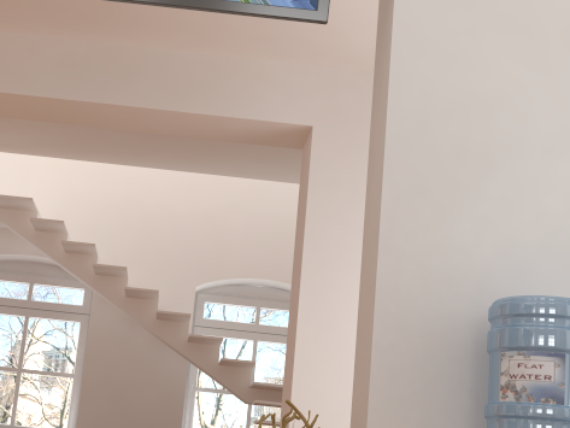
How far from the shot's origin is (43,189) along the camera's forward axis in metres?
10.4

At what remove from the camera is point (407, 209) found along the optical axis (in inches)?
161

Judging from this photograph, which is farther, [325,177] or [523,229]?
[325,177]

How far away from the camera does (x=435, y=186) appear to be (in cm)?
412

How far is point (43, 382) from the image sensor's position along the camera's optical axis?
12.0 m

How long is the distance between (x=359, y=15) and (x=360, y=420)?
2.79 m

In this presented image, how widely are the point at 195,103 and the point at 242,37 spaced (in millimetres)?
517

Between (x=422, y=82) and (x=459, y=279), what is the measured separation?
0.78 meters

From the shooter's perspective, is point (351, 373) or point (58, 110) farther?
point (58, 110)

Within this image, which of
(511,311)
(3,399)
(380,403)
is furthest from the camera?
(3,399)

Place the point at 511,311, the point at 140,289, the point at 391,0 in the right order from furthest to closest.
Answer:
the point at 140,289
the point at 391,0
the point at 511,311

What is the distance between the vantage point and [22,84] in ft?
21.6

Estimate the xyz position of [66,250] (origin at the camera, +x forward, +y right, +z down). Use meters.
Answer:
(9.52, -1.97, 0.33)

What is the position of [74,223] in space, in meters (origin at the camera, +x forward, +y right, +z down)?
(10.40, -2.08, 0.09)

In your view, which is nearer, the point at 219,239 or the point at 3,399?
the point at 219,239

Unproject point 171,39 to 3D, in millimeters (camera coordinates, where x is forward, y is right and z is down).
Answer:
(6567, -700, -1077)

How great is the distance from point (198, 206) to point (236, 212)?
39cm

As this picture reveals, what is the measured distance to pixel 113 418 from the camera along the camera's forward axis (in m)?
10.00

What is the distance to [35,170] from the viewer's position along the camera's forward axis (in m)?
10.5

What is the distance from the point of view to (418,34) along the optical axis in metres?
4.27

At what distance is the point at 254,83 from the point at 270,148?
6.03 ft

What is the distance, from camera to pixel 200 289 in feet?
35.1

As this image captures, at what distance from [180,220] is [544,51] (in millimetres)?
6584
